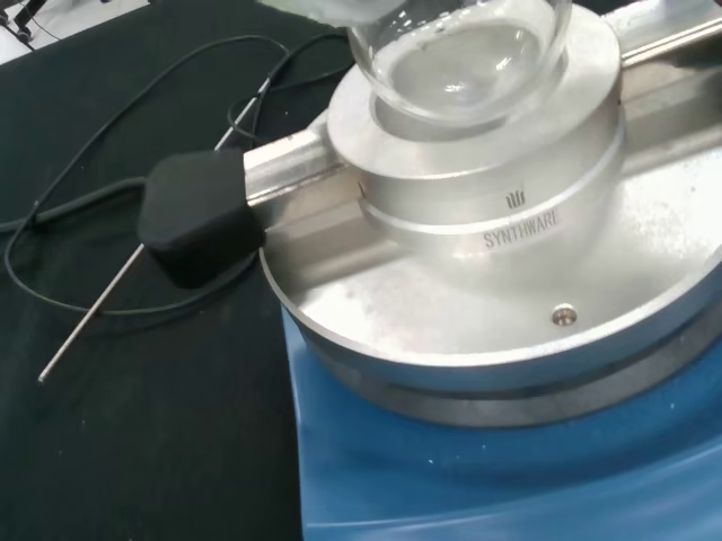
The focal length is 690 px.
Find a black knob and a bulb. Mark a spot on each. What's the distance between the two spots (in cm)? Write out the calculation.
Black knob: pixel (197, 214), depth ≈ 18.5 cm
Bulb: pixel (457, 51), depth ≈ 17.8 cm
Difference in the image plane ≈ 8.0 cm
Depth difference = 18.5 - 17.8 = 0.7 cm
Distance = √(difference in the image plane² + depth difference²) = √(8.0² + 0.7²) = 8.0 cm
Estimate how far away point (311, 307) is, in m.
0.183
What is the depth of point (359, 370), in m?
0.180
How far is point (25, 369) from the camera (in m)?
0.345
